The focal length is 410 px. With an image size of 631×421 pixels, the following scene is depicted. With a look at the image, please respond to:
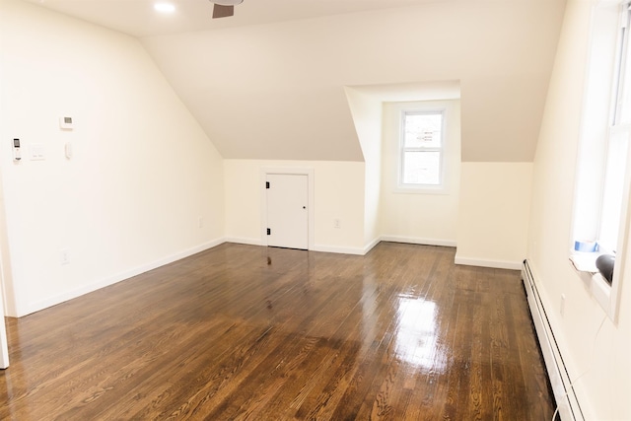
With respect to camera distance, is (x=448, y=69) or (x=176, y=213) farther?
(x=176, y=213)

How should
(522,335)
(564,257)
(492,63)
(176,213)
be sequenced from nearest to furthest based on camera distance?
(564,257) → (522,335) → (492,63) → (176,213)

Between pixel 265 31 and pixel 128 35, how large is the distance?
4.87ft

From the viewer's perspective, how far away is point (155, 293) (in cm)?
388

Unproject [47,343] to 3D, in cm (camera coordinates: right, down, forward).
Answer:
(-186, 93, 287)

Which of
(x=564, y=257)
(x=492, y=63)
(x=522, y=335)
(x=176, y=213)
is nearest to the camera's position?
(x=564, y=257)

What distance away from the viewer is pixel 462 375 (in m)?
2.48

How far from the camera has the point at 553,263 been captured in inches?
111

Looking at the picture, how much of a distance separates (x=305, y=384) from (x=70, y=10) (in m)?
3.47

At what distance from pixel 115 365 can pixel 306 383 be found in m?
1.22

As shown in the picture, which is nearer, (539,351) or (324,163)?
(539,351)

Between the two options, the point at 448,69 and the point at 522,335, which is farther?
the point at 448,69

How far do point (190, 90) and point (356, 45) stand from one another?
2.12m

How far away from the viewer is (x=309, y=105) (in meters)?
4.57

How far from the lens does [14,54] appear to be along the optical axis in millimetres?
3170

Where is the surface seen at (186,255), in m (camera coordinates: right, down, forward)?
(-1.61, 0.57, 5.16)

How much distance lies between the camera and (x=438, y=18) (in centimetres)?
326

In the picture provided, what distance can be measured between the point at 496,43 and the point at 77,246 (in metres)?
4.03

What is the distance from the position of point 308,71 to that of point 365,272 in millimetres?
2191

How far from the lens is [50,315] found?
11.0ft

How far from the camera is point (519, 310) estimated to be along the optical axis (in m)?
3.47

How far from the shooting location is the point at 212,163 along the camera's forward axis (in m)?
5.62

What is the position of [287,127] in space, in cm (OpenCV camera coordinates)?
(-34, -100, 498)
